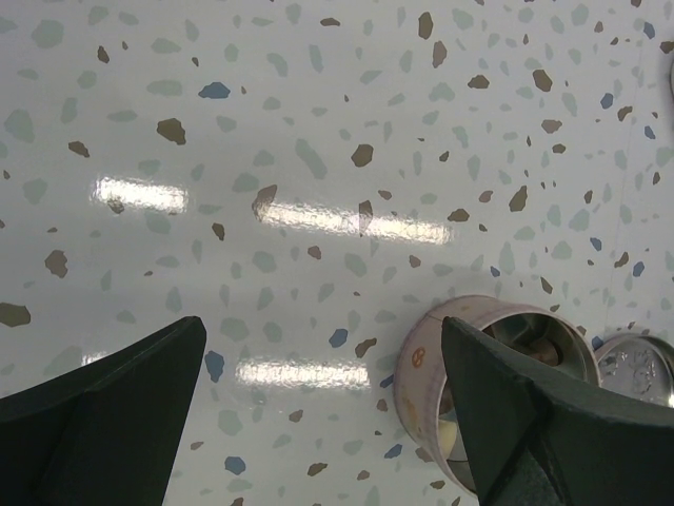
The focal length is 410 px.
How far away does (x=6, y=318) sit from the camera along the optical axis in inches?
9.64

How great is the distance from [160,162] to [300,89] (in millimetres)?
107

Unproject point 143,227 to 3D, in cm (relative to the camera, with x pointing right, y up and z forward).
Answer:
(-12.9, 1.9, 26.3)

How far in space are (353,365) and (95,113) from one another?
241mm

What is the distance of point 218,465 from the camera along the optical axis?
284mm

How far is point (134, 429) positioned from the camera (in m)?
0.097

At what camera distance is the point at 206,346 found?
0.278 metres

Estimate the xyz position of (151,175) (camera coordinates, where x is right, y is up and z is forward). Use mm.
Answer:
(-124, 52, 263)

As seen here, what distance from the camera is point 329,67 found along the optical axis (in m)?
0.291

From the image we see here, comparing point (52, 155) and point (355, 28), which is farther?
point (355, 28)

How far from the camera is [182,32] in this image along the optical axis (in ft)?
0.865

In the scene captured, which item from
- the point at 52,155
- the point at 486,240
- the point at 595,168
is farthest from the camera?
the point at 595,168

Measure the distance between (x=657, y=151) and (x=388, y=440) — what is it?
0.359m

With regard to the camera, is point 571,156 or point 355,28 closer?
point 355,28

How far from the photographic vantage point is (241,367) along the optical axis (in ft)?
0.934

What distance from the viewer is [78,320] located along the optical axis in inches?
10.06

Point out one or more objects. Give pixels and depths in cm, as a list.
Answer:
- tin [421,369]: 28.0 cm

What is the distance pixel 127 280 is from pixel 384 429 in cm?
21.5
